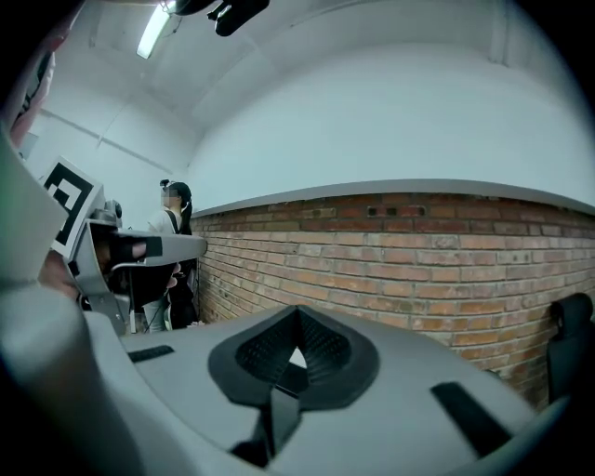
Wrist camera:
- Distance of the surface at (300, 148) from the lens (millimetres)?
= 593
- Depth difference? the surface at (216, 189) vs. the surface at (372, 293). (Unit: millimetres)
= 490
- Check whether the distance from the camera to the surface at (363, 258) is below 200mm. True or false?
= false
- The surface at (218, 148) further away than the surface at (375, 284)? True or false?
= true
